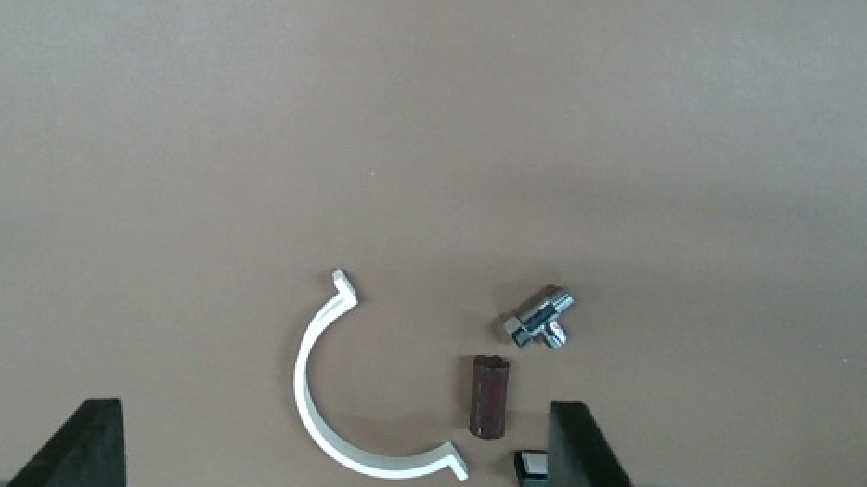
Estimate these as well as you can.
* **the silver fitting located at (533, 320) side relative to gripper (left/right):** right
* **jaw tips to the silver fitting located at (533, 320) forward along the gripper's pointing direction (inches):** 16
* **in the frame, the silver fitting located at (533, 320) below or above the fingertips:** above
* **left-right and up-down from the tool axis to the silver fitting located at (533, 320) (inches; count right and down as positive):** 5, 4
